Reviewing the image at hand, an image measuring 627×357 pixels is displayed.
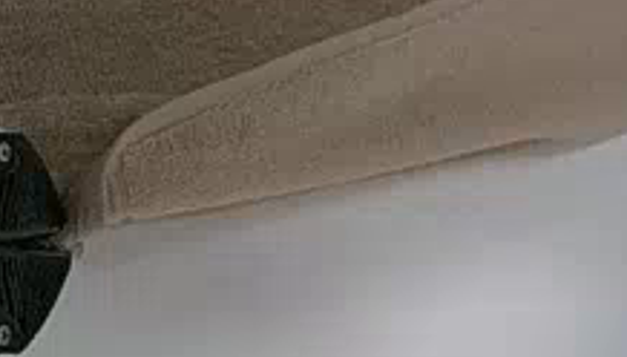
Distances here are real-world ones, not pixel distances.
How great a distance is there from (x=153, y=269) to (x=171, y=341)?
0.039m

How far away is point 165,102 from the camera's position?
27.0 cm

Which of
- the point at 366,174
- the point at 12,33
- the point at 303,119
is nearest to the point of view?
the point at 12,33

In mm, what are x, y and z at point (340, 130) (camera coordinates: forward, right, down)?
(290, 12, -21)

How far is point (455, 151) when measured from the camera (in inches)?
13.48

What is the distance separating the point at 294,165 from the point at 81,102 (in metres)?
0.094

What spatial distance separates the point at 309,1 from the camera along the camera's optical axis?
29.6cm

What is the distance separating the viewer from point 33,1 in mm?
242

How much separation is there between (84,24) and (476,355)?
298mm

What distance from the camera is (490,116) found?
0.343 m

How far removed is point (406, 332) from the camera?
0.366 meters

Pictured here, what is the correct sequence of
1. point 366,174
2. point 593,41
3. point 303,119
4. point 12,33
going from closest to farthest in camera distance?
point 12,33
point 303,119
point 366,174
point 593,41

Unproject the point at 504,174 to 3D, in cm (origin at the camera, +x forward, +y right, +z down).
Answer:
(37.9, 11.2, -0.2)

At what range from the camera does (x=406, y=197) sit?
1.148ft

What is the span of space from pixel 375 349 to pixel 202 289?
4.51 inches

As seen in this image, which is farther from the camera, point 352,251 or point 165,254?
point 352,251

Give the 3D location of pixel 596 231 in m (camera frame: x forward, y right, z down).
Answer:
(0.424, 0.187, 0.036)

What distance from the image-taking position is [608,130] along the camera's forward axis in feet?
1.321

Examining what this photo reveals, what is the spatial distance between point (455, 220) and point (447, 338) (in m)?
0.075

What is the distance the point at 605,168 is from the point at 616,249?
61 millimetres

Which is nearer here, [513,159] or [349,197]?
[349,197]

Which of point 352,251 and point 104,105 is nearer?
point 104,105

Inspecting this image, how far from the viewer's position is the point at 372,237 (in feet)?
1.130
